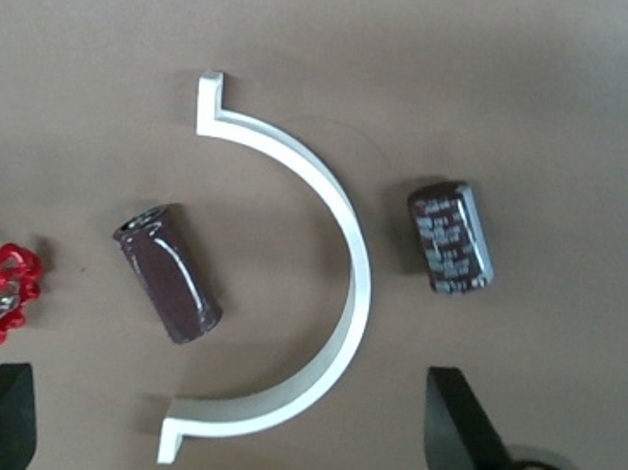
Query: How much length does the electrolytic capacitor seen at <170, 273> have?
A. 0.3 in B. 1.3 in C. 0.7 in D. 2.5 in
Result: D
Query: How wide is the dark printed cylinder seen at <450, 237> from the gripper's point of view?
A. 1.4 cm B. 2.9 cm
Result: B
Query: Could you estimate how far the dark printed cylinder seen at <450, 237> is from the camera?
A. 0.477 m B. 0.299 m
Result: B
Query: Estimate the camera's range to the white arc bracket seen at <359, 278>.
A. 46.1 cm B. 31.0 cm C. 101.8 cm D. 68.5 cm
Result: B
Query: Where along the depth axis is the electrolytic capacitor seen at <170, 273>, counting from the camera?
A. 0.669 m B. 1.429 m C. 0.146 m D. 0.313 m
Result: D
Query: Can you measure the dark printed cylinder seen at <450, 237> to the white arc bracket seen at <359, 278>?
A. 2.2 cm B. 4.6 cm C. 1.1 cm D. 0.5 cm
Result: B
